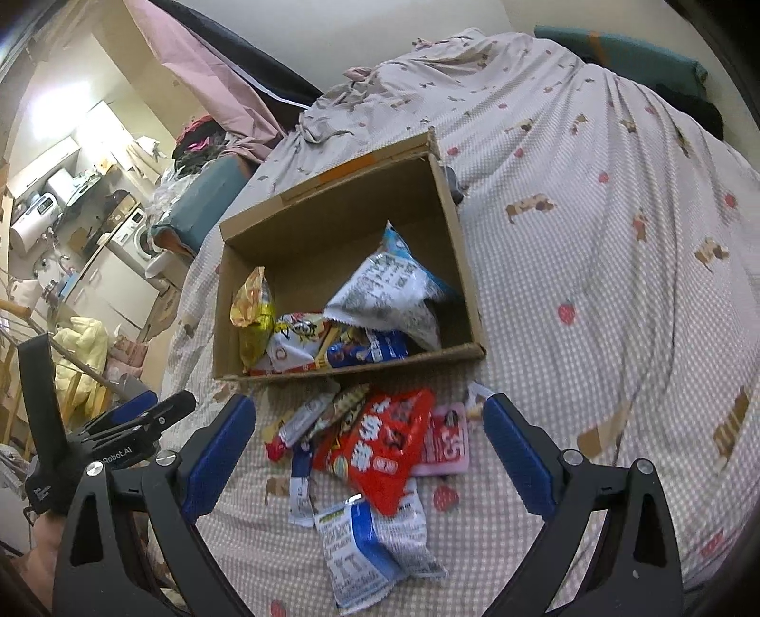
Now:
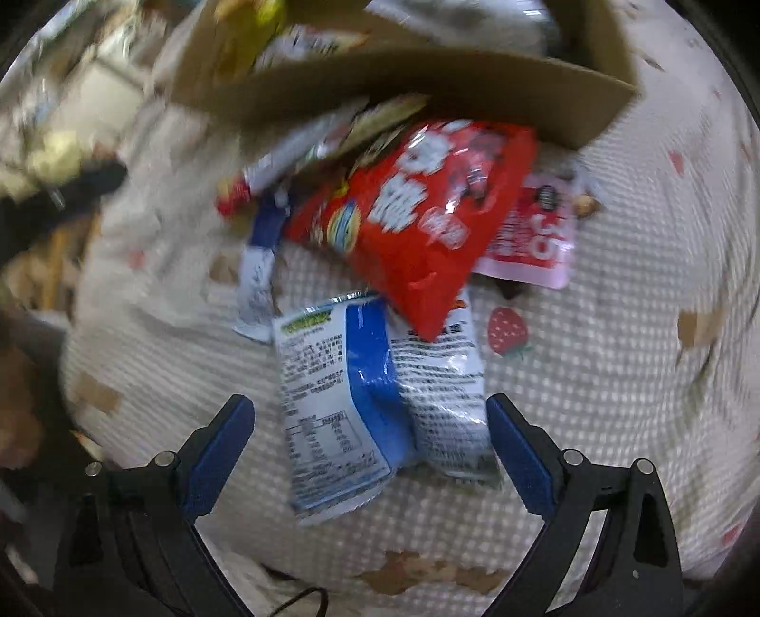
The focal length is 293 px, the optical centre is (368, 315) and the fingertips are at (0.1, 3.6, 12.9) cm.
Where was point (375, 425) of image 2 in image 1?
[372, 558]
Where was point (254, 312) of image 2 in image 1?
[301, 511]
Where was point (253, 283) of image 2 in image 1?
[298, 496]
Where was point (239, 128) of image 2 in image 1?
[266, 384]
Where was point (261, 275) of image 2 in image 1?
[303, 492]
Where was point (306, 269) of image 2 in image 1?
[328, 485]
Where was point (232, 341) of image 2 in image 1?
[289, 528]
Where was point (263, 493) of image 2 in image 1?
[320, 608]
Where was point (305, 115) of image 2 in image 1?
[307, 384]
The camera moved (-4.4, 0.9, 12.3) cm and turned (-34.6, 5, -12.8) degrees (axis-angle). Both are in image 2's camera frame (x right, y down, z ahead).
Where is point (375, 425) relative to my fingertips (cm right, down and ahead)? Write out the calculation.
In image 1: (372, 558)
Lens distortion: too large to triangulate
Depth ≈ 10.9 cm
Right of the camera ≈ 0.3 cm
Down from the camera ≈ 4.3 cm
From the fingertips = (right, down, depth) − fingertips = (0.3, 4.3, 10.9) − (0.1, 3.6, 12.9) = (0.2, 0.7, -2.0) cm
Between the fingers? yes
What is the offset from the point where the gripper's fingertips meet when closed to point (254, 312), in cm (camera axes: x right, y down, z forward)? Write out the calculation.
In image 1: (301, 511)
Lens distortion: too large to triangulate
Depth ≈ 15.3 cm
Right of the camera ≈ -6.3 cm
Down from the camera ≈ -0.2 cm
From the fingertips = (right, down, depth) − fingertips = (-6.3, -0.2, 15.3) − (0.1, 3.6, 12.9) = (-6.4, -3.8, 2.4) cm
Between the fingers? no
